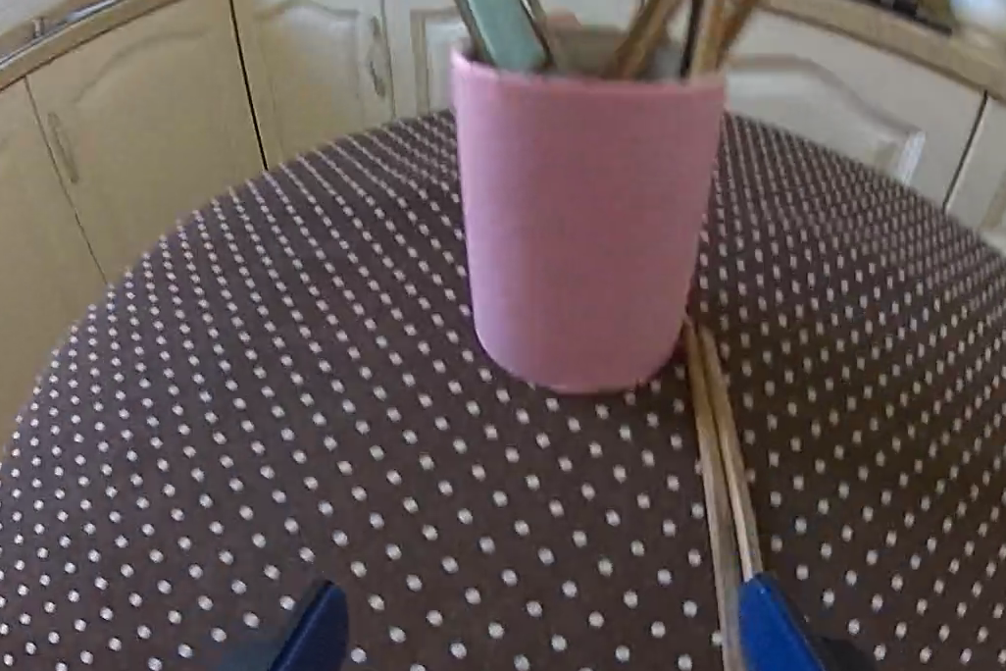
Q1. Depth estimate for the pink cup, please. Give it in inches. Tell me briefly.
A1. Estimated at 6.3 inches.

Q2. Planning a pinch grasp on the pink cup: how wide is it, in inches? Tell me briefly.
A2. It's about 3.0 inches across.

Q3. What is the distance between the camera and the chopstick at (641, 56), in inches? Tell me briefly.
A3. 6.7 inches or so.

